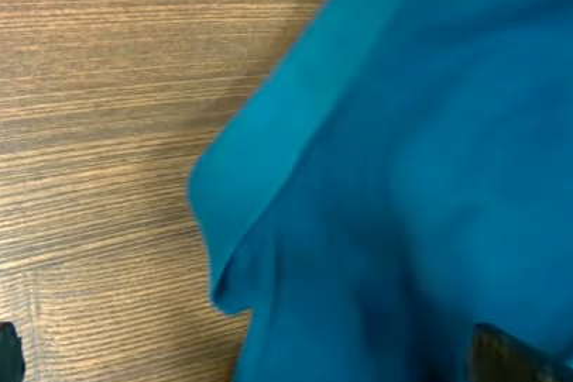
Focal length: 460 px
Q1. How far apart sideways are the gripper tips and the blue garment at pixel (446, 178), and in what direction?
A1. right 10.6 cm

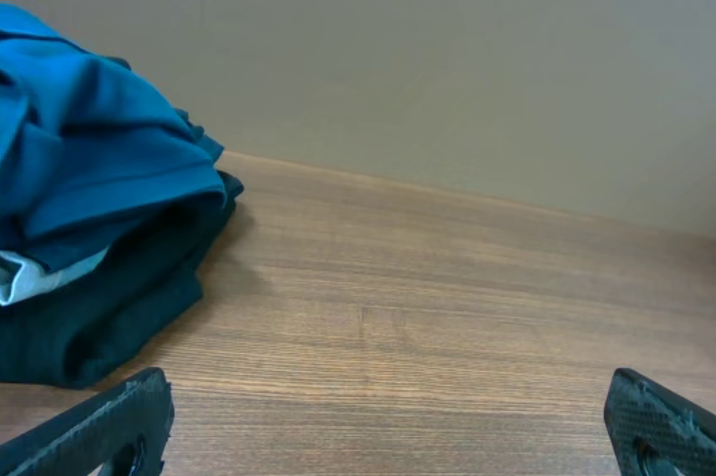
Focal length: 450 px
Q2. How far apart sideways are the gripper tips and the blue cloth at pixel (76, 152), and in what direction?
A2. left 17.6 cm

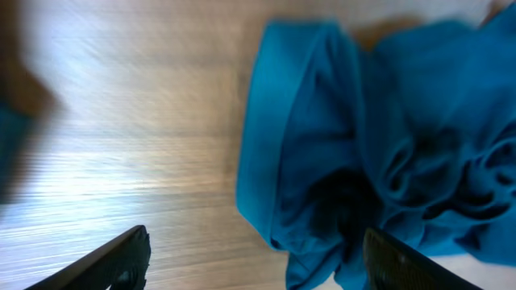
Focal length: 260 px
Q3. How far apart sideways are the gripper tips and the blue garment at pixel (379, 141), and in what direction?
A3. right 9.9 cm

